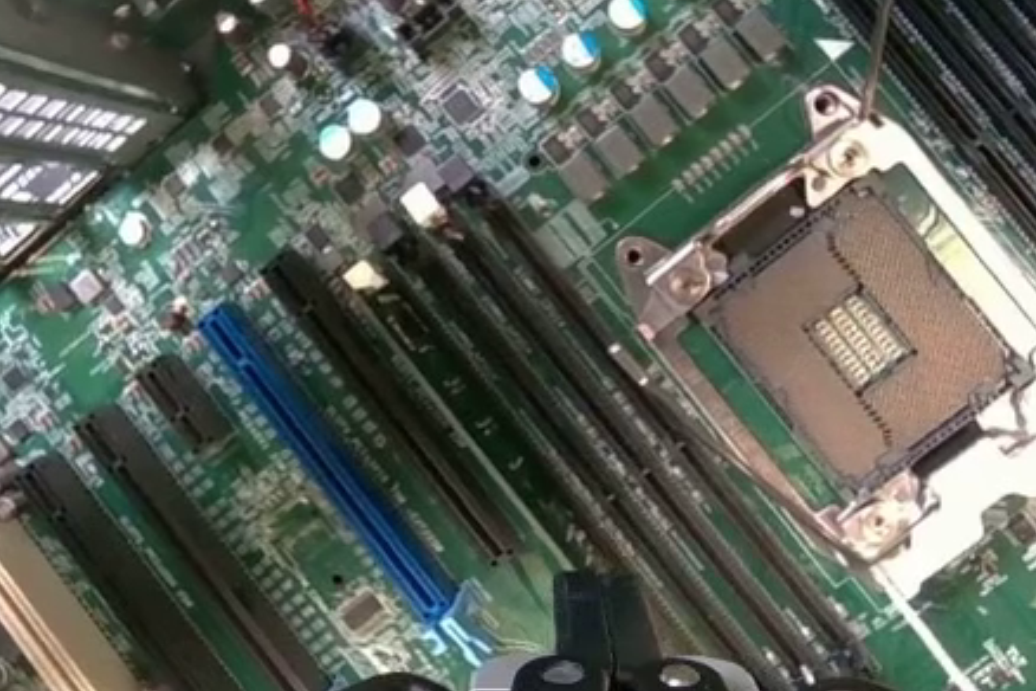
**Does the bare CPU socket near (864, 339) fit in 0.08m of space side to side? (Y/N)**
Y

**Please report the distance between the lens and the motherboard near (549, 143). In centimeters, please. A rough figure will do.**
Looks like 22cm.

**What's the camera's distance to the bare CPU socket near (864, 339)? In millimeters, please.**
Around 216mm.

